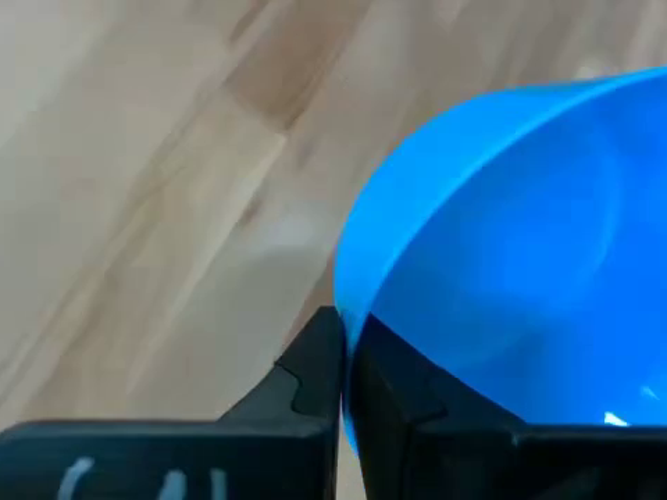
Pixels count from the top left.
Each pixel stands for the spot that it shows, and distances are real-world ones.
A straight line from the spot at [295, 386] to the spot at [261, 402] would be 6 mm long.
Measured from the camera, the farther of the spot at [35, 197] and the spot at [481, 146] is the spot at [35, 197].
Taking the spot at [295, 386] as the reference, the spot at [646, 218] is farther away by 74 mm.
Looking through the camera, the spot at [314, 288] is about 197 mm away.
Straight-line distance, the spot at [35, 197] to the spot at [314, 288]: 116 mm.
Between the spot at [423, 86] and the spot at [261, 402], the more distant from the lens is the spot at [423, 86].
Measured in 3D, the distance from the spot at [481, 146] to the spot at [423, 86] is 169 mm.
